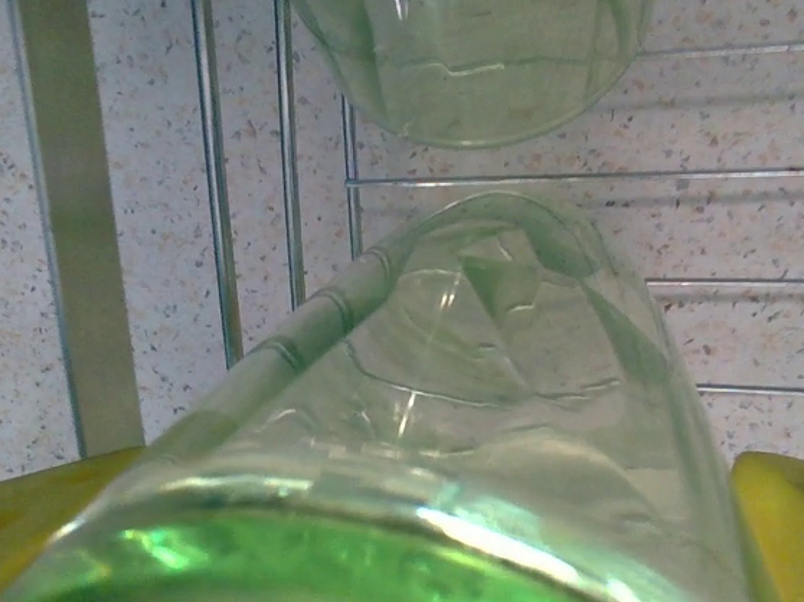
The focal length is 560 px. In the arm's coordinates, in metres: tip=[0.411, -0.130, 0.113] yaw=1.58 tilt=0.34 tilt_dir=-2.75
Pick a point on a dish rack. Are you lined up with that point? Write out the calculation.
Dish rack: pixel (787, 75)
Going straight down, the gripper lands at: (488, 330)
Error right in the picture ≈ 0.087 m
Error up in the picture ≈ 0.079 m
Picture right, in the arm's axes = (cos(yaw), sin(yaw)) = (cos(1.58), sin(1.58)) = (-0.009, 1.000)
Picture up, in the arm's axes = (-sin(yaw), cos(yaw)) = (-1.000, -0.009)
Move = error right · picture right + error up · picture up = 0.087 · (-0.009, 1.000) + 0.079 · (-1.000, -0.009) = (-0.080, 0.086) m
New position = tip + move = (0.411, -0.130) + (-0.080, 0.086) = (0.331, -0.044) m
Distance to move = √((-0.080)² + 0.086²) = 0.117 m
Lined up (within 0.02 m)? 0.117 ≥ 0.02, so no
